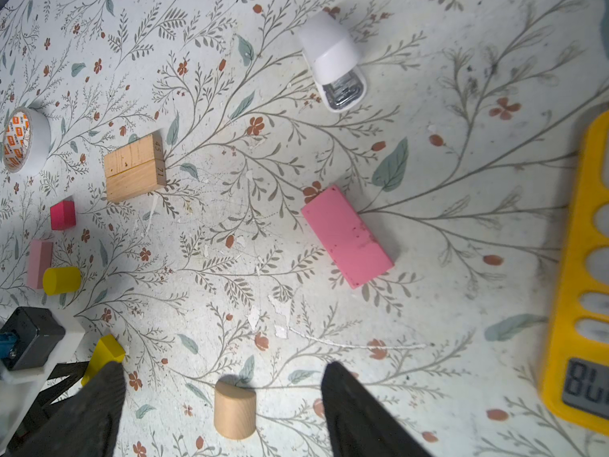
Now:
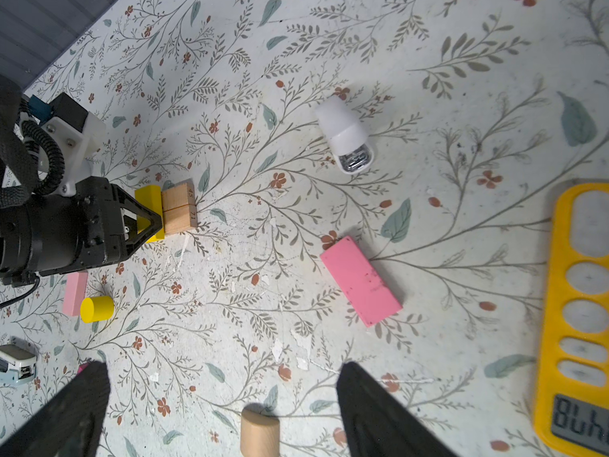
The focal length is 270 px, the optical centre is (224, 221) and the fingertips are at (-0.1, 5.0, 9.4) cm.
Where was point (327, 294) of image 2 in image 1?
[309, 254]
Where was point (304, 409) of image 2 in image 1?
[282, 380]
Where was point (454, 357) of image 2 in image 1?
[451, 319]
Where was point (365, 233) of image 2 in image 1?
[354, 183]
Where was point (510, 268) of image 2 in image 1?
[522, 215]
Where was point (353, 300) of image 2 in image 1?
[338, 259]
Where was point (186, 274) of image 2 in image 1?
[155, 239]
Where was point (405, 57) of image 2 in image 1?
out of view
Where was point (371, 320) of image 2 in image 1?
[357, 281]
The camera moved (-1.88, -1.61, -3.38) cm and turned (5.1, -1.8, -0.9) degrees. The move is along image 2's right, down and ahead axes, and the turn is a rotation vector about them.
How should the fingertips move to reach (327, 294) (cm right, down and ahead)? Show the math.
Match in image 1: (309, 254)
Lens distortion: small, but non-square pixels can throw off triangulation
Estimated depth ≈ 23.0 cm
Right of the camera ≈ 8.8 cm
Down from the camera ≈ 5.8 cm
Offset = (right, down, depth) − fingertips = (8.8, 5.8, 23.0) − (-0.1, 5.0, 9.4) = (8.9, 0.8, 13.6) cm
Between the fingers? no
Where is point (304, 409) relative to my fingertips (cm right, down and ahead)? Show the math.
Match in image 1: (282, 380)
Lens distortion: small
With the camera's turn undone = (282, 380) rotated by (-5.1, 1.8, 0.9) degrees = (292, 417)
Disparity in x = 292 − 304 = -12 px
Pixels from centre = 292 − 224 = 68 px
Depth = (focal length × move right − pixels from centre × move ahead) ÷ disparity = (270 × (-1.88) − 68 × (-3.38)) ÷ (-12) = (-507.6 − (-229.84)) ÷ (-12) = -277.76 ÷ (-12) = 23.1 cm
Right of the camera ≈ 6.9 cm
Down from the camera ≈ 15.0 cm
Offset = (right, down, depth) − fingertips = (6.9, 15.0, 23.1) − (-0.1, 5.0, 9.4) = (7.0, 10.0, 13.7) cm
Between the fingers? no
